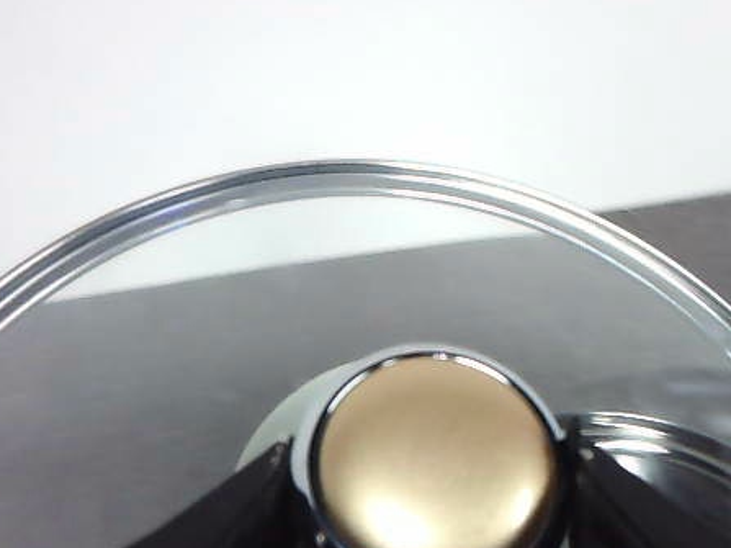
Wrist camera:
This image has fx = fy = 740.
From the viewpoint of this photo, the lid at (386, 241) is 86.2 centimeters away.
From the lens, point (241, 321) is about 76.6 centimeters away.
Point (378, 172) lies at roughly 24.2 centimeters from the camera.
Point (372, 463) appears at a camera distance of 10.3 centimeters.
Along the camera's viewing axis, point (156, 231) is 21.7 centimeters out.
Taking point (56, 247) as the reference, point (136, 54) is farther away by 50.9 centimeters.
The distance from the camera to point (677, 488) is 34.1 centimeters.
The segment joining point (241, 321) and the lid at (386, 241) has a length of 19.8 centimeters.
